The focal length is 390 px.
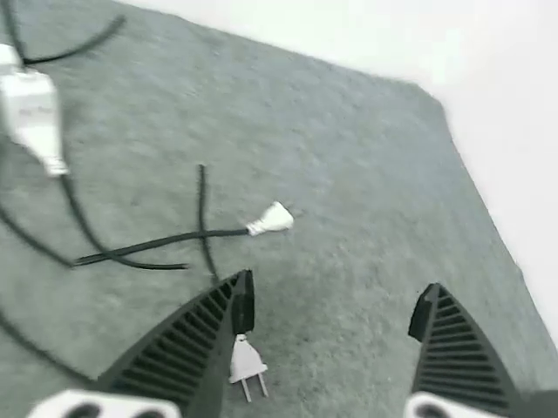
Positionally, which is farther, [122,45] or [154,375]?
[122,45]

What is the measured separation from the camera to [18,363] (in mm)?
220

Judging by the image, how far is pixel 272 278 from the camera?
30.9cm

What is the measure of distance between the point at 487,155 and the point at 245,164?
41.8 cm

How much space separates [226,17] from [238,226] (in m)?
0.287

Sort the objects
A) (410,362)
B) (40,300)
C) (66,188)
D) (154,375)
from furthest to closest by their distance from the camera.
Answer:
1. (410,362)
2. (66,188)
3. (40,300)
4. (154,375)

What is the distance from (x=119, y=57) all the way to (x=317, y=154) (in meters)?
0.210

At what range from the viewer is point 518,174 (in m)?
0.558

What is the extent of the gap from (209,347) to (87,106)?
0.969 ft

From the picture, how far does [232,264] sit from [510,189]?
452 mm

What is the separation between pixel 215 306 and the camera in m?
0.109

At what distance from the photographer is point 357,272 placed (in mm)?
345

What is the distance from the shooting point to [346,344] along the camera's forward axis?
305 millimetres

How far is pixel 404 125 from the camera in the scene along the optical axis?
500 millimetres

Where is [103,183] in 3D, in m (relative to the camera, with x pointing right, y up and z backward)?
(-0.137, 0.020, -0.295)

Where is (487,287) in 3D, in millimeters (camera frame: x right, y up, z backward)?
(224, -87, -439)

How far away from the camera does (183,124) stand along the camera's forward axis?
0.355 metres

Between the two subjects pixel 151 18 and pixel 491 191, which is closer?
pixel 151 18

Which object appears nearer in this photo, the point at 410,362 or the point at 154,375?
the point at 154,375

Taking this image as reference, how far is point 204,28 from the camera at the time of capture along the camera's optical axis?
0.444 m

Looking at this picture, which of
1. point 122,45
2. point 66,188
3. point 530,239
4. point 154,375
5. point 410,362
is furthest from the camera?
point 530,239

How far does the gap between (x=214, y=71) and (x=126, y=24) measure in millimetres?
97

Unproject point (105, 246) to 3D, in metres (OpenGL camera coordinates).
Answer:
(-0.125, -0.025, -0.272)
